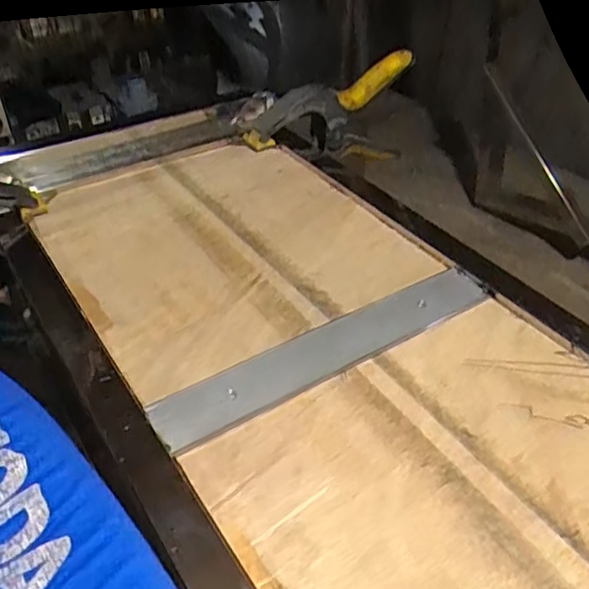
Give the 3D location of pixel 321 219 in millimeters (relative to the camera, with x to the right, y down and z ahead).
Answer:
(23, -66, 531)

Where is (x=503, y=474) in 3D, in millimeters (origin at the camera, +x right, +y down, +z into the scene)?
(113, 97, 327)

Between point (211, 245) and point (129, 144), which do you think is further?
point (129, 144)

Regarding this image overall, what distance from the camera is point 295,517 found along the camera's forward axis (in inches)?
12.16

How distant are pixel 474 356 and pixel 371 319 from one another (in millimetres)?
73

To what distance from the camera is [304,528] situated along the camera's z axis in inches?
11.97

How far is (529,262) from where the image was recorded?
114.2cm

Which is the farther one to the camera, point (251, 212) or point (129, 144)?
point (129, 144)

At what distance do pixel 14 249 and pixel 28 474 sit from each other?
0.348 meters

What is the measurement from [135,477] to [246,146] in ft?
1.391

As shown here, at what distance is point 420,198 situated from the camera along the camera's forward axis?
1.367 meters

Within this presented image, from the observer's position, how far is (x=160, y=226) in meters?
0.508

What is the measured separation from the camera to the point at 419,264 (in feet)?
1.544

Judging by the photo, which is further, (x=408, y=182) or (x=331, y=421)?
(x=408, y=182)

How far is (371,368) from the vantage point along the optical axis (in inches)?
15.26

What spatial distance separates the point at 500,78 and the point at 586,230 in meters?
0.368

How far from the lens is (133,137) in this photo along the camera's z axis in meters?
0.596

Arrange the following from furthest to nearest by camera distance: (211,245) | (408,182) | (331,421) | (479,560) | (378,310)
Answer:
(408,182), (211,245), (378,310), (331,421), (479,560)

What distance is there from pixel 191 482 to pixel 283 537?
0.186 feet

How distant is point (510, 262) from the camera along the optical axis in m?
1.155

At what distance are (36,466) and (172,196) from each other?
36.1cm

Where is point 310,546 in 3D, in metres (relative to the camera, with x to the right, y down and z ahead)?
(0.008, 0.123, 0.297)

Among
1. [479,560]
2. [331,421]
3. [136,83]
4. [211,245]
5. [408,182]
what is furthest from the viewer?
[136,83]
